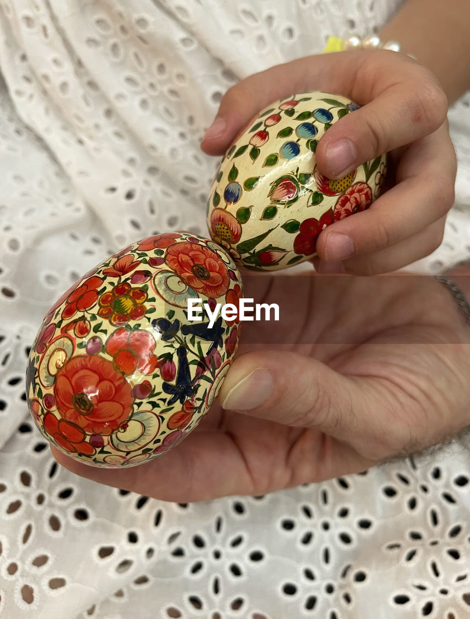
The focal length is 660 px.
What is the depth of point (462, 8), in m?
0.247
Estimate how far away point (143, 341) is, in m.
0.154
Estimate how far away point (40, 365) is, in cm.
15.9
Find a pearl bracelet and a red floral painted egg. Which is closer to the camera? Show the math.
Pearl bracelet: at (361, 44), depth ≈ 22.4 cm
Red floral painted egg: at (136, 351), depth ≈ 15.4 cm
Compare the depths: 15.4 < 22.4
Closer to the camera: red floral painted egg
